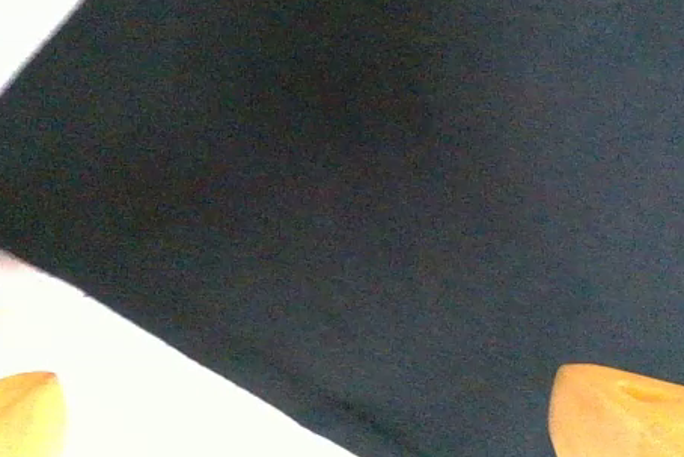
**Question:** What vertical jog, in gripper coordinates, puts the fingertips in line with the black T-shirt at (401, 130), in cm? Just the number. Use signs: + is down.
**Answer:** -2.1

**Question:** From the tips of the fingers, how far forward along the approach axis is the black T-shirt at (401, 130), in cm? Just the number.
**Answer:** 6.4

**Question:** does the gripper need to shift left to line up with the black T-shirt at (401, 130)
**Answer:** no

